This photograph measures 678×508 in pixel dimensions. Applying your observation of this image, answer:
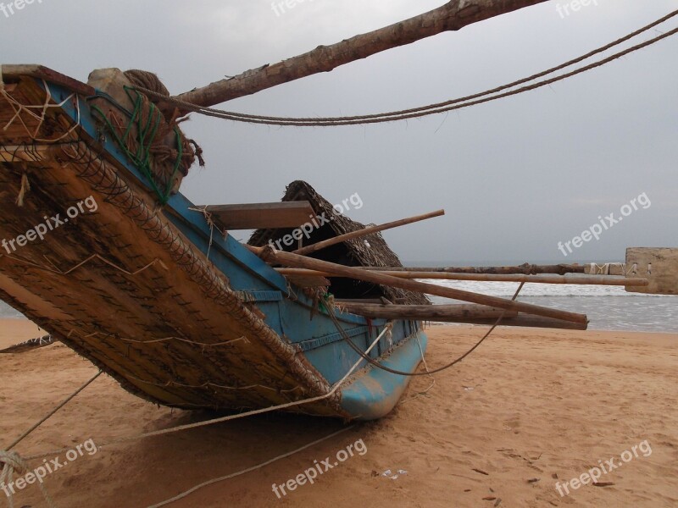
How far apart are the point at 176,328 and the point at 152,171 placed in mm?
1147

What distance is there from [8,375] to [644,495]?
845cm

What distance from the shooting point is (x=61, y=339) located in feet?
11.1

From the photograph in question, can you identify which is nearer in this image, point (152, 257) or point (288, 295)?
point (152, 257)

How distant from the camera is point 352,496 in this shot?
3.25 metres

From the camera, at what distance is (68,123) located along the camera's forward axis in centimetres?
173

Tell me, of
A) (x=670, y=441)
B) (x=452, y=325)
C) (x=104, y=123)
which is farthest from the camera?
(x=452, y=325)

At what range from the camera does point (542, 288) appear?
3097 centimetres

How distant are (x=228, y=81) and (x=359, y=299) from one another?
3.49 m

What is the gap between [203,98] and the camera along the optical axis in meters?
3.04

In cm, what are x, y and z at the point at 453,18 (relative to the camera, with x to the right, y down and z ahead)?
(58, -118, 230)

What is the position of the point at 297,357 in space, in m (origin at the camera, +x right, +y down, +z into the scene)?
(-0.30, 0.74, 3.28)

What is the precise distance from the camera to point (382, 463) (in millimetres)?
3814

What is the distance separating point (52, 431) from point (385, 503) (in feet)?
11.5

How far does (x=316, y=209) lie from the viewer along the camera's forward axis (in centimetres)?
541

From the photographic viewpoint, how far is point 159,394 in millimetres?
4133

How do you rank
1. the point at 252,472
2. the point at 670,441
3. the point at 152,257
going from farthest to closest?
the point at 670,441, the point at 252,472, the point at 152,257

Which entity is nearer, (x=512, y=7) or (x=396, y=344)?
(x=512, y=7)

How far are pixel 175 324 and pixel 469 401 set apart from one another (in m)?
4.08

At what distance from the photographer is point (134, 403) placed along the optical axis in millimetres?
5664

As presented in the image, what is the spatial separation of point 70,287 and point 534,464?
376 cm

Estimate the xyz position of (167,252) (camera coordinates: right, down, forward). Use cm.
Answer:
(-86, -1, 230)

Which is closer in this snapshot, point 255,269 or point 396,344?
point 255,269
